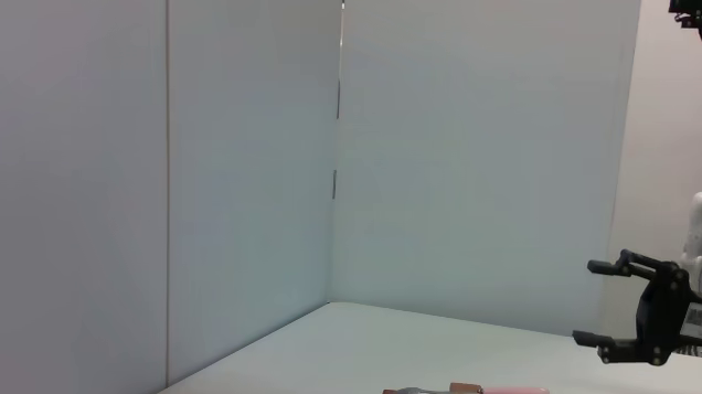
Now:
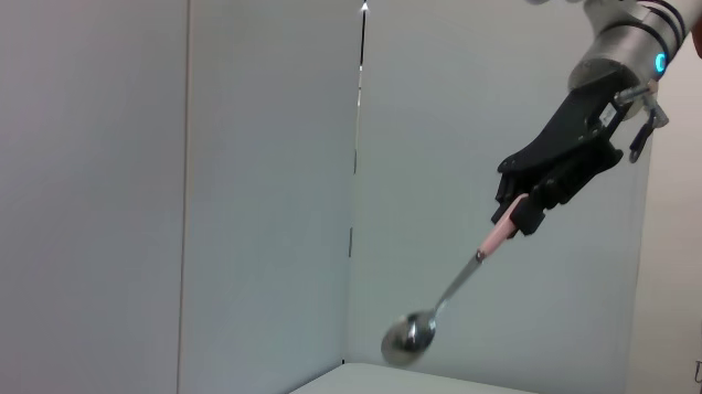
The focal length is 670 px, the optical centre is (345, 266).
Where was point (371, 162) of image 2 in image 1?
[353, 103]
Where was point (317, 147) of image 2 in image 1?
[298, 88]
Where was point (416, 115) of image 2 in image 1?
[397, 54]
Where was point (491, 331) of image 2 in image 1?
[470, 269]
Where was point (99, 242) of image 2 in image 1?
[86, 183]
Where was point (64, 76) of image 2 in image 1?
[45, 19]
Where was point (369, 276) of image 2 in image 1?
[352, 217]
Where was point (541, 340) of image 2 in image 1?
[518, 277]
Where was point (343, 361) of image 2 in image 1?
[329, 300]
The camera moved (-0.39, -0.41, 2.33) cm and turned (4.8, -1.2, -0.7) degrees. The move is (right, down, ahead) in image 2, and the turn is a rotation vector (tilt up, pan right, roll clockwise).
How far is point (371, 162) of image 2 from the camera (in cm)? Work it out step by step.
Same point in image 1: (353, 103)
Lens distortion: small
Corrected for the turn = (353, 103) rotated by (-4.8, 1.2, 0.7) degrees = (368, 162)
Parallax in x = 368 − 371 = -3 px, too small to triangulate
Depth ≈ 100.9 cm
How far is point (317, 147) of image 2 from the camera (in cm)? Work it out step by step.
Same point in image 1: (298, 88)
Lens distortion: small
Corrected for the turn = (298, 88) rotated by (-4.8, 1.2, 0.7) degrees = (315, 147)
Parallax in x = 315 − 317 = -2 px, too small to triangulate
Depth ≈ 88.7 cm
